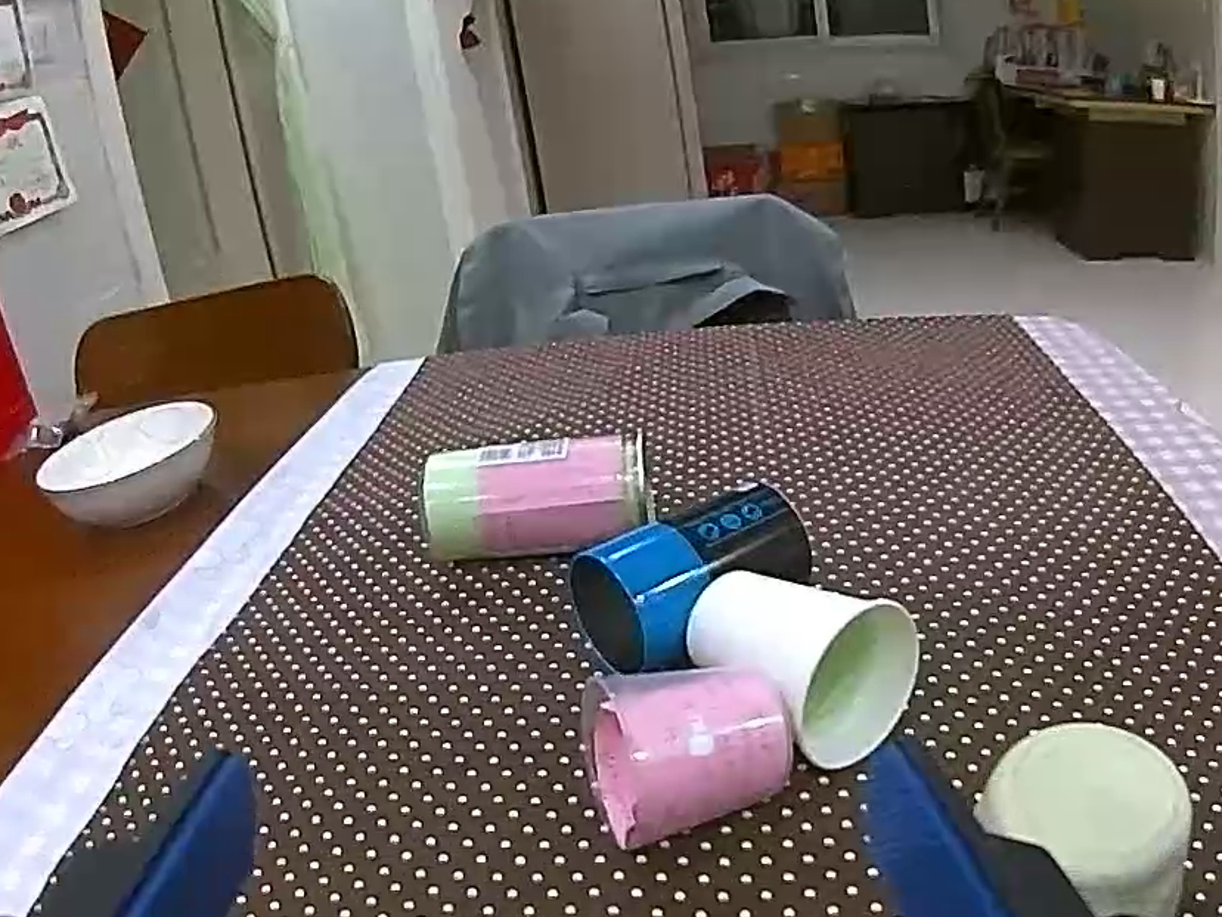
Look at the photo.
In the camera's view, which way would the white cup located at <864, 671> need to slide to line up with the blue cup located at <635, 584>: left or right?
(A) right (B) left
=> B
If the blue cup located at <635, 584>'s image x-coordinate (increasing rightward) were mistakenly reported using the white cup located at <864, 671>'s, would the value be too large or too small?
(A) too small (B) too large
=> B
